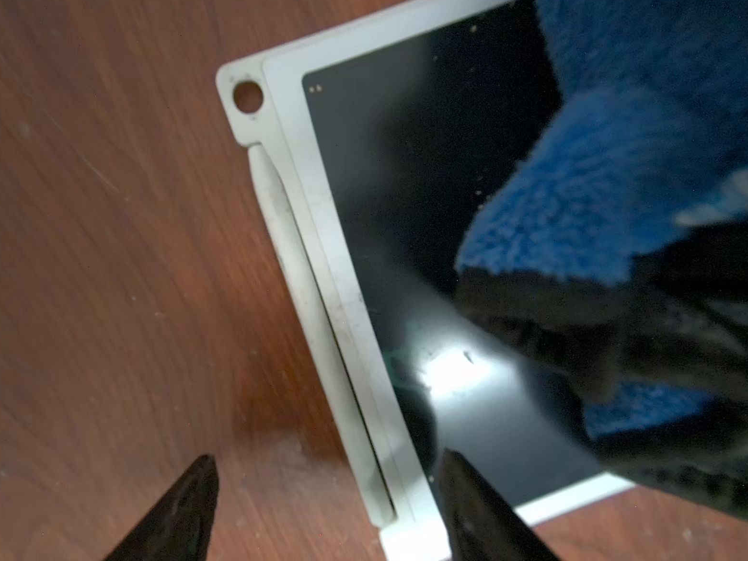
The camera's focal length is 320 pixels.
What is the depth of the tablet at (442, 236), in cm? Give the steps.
Physical size ≈ 15.9 cm
Edges: (366, 17), (542, 521)
Size in pixels = sqrt((542 - 366)^2 + (521 - 17)^2) = 534 px
Depth = focal length * physical size / size in pixels = 320 * 15.9 / 534 = 9.5 cm
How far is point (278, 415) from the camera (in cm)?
10.6
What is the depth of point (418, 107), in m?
0.091
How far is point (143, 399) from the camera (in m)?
0.105
